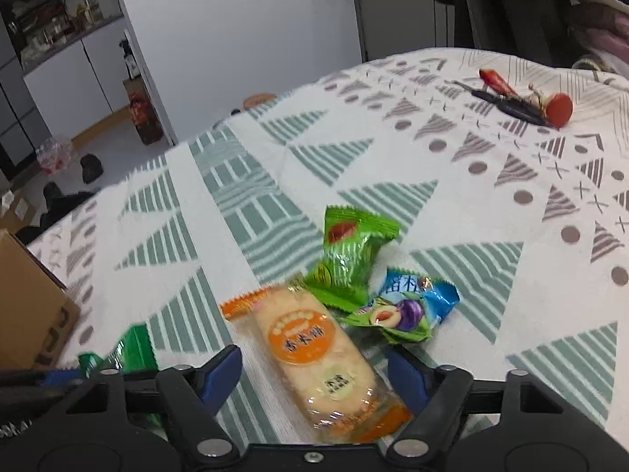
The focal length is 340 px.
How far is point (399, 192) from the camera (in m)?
0.236
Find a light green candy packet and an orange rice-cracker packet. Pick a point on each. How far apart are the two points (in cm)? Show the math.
Light green candy packet: pixel (349, 254), depth: about 17.7 cm
Orange rice-cracker packet: pixel (318, 357), depth: about 12.4 cm
Gap in the image plane: about 4.5 cm
Depth gap = 17.7 - 12.4 = 5.3 cm
Distance = sqrt(gap in the image plane^2 + depth gap^2) = sqrt(4.5^2 + 5.3^2) = 7.0 cm
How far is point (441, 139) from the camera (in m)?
0.270
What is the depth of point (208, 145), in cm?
34.6
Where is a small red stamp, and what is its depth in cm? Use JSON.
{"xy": [557, 108], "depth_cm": 25.5}
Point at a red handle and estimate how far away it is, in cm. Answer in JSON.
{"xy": [494, 81], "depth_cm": 32.2}
